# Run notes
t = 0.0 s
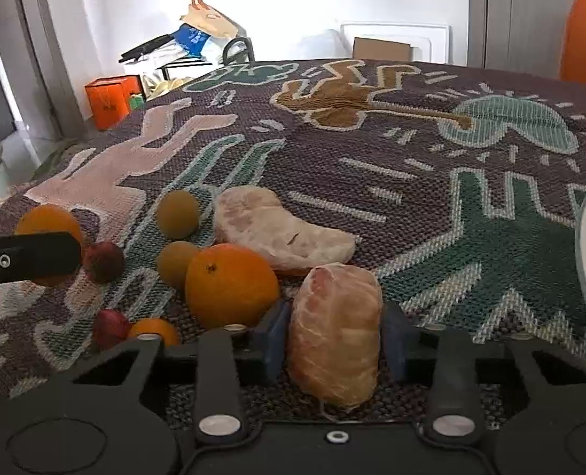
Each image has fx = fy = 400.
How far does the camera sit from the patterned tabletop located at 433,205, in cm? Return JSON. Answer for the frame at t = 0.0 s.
{"value_cm": 21.9}
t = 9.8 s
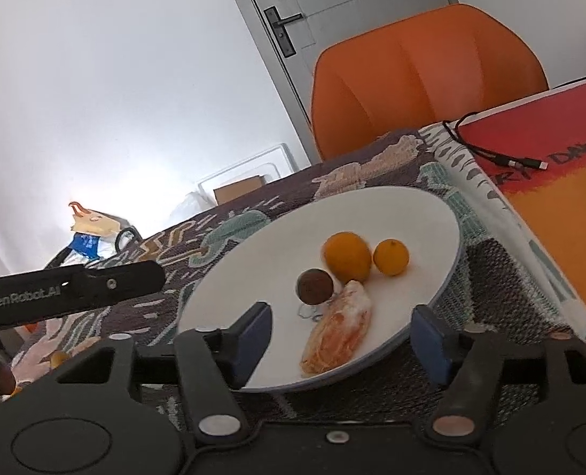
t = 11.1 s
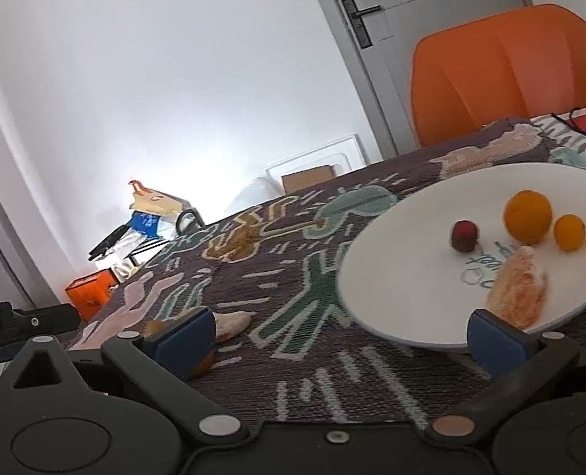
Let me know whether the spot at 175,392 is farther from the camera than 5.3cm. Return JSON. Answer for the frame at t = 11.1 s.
{"value": true}
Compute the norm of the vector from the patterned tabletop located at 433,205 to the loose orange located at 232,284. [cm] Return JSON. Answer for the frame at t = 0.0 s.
{"value_cm": 12.6}
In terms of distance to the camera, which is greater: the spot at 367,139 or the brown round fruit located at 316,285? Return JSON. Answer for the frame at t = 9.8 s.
{"value": "spot at 367,139"}
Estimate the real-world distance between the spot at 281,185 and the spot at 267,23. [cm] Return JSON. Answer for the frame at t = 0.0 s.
{"value_cm": 170.9}
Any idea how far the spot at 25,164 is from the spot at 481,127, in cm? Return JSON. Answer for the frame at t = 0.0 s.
{"value_cm": 313.7}
